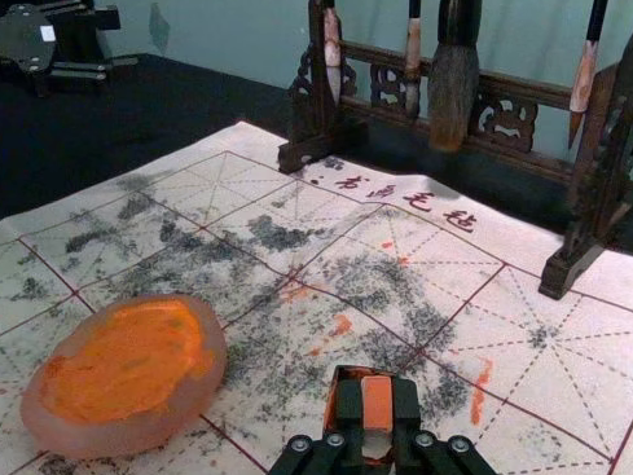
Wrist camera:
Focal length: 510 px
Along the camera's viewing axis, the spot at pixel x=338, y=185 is 429 millimeters out.
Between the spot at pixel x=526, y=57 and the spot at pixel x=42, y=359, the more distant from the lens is the spot at pixel x=526, y=57.
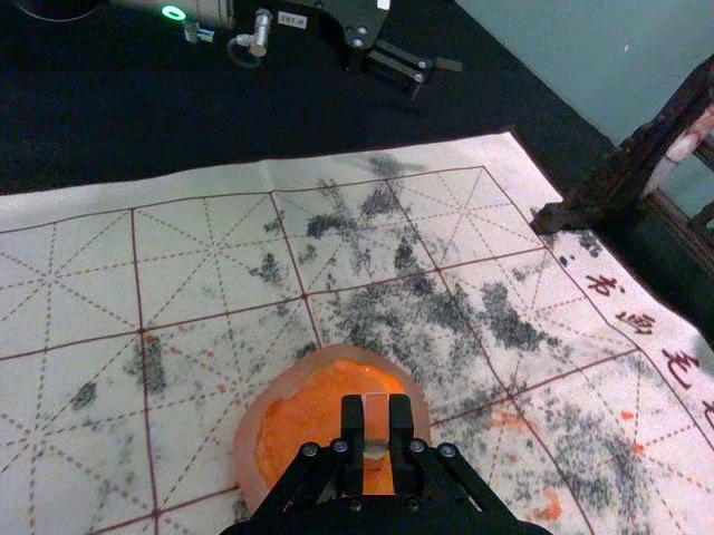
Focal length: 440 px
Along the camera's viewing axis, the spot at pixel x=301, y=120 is 404 millimeters out.
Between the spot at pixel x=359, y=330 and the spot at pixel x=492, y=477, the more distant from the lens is the spot at pixel x=359, y=330.
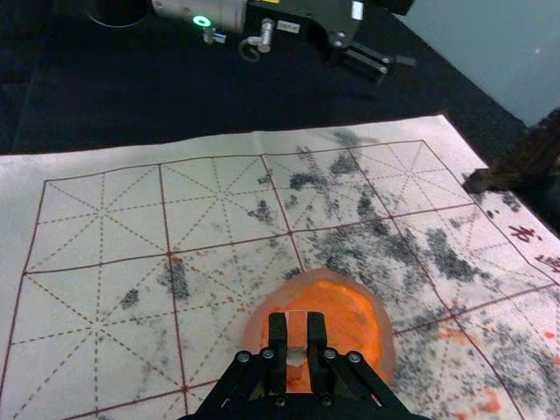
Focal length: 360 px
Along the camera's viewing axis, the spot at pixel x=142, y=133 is 362 millimeters out.
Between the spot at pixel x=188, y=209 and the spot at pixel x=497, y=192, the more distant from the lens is the spot at pixel x=497, y=192.
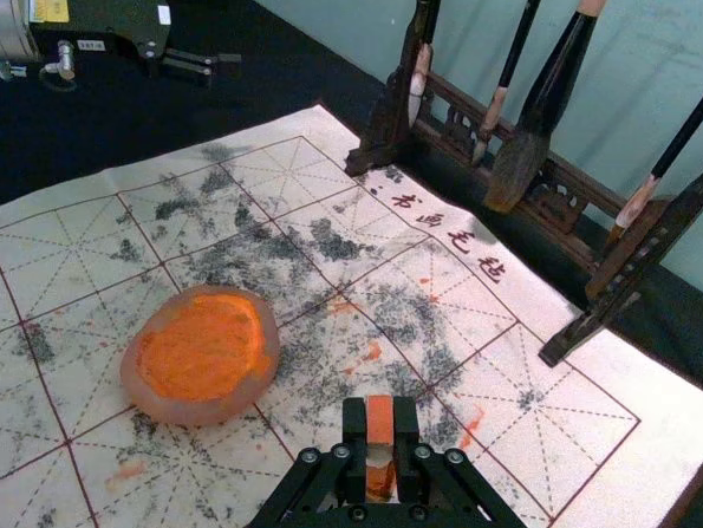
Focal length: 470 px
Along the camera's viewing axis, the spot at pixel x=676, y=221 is 266 millimeters out.
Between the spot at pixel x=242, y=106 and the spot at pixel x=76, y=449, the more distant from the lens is the spot at pixel x=242, y=106.
